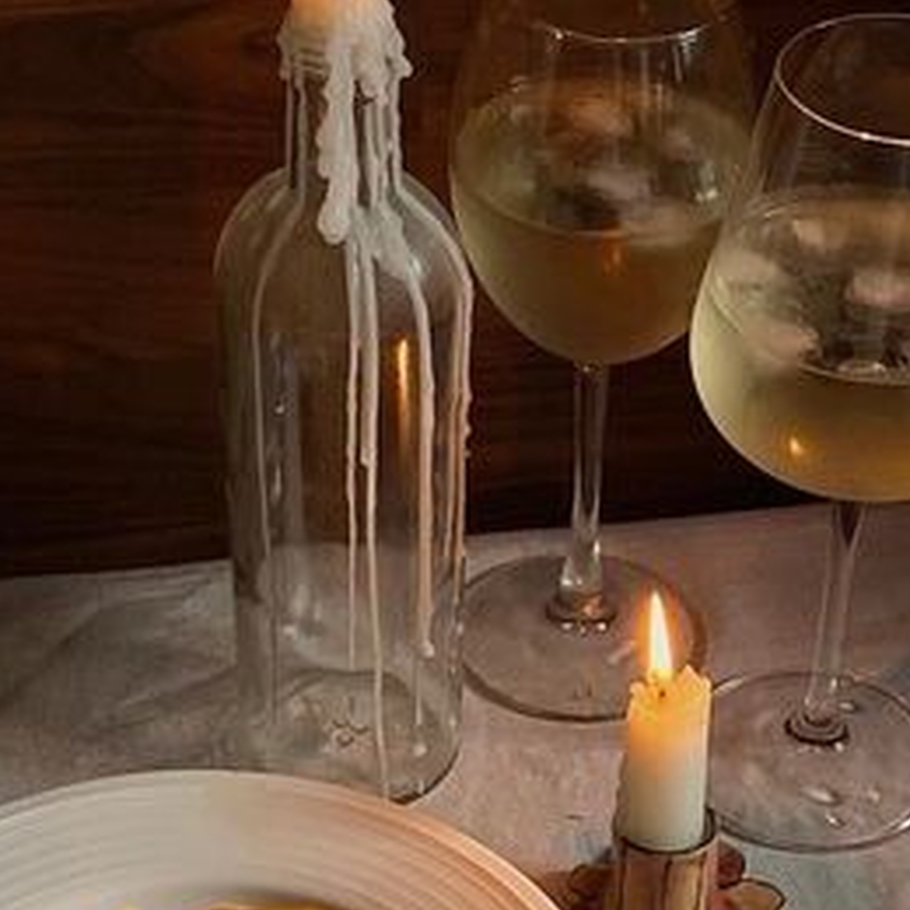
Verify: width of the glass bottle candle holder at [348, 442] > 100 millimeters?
no
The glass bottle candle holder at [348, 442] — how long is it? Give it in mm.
209
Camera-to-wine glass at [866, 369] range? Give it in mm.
1084
